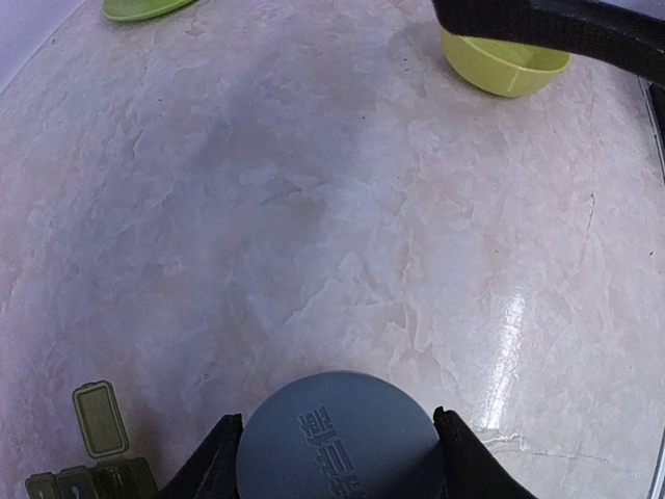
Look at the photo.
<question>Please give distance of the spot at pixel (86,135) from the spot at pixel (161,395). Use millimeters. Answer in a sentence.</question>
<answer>The real-world distance between the spot at pixel (86,135) and the spot at pixel (161,395) is approximately 216 mm.</answer>
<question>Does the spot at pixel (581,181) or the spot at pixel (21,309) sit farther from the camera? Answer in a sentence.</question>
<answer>Of the spot at pixel (581,181) and the spot at pixel (21,309), the one sitting further away is the spot at pixel (581,181).</answer>
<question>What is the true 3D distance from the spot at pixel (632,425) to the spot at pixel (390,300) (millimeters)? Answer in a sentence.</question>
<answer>The spot at pixel (632,425) and the spot at pixel (390,300) sit about 194 mm from each other.</answer>
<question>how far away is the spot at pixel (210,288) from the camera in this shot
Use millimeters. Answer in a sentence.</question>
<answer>In this image, the depth of the spot at pixel (210,288) is roughly 202 mm.</answer>
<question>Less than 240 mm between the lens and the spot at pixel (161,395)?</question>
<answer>yes</answer>
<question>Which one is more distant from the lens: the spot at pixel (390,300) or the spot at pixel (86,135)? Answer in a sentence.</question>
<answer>Of the spot at pixel (390,300) and the spot at pixel (86,135), the one with the larger depth is the spot at pixel (86,135).</answer>
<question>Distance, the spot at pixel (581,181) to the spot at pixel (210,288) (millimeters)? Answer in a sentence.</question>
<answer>The spot at pixel (581,181) and the spot at pixel (210,288) sit about 273 mm from each other.</answer>
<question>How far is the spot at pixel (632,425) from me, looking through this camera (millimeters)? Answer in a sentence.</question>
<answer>The distance between the lens and the spot at pixel (632,425) is 169 mm.</answer>
